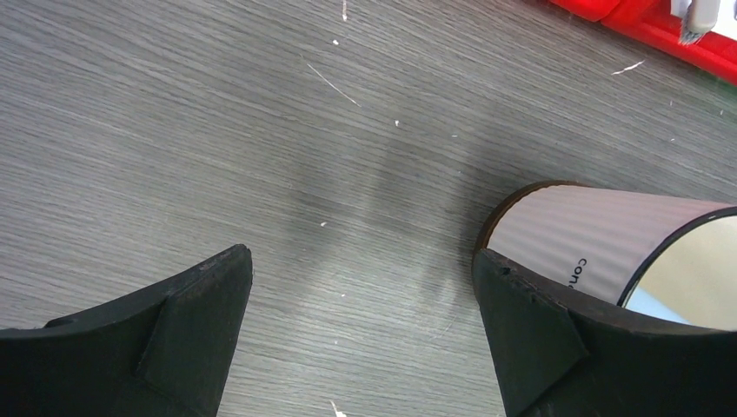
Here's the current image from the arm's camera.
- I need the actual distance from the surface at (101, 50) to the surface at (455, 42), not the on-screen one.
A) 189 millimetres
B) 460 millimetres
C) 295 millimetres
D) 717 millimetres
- A
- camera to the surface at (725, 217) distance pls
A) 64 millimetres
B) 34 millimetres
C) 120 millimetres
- C
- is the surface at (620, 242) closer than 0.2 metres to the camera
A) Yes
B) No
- A
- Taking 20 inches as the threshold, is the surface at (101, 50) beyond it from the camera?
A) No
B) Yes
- A
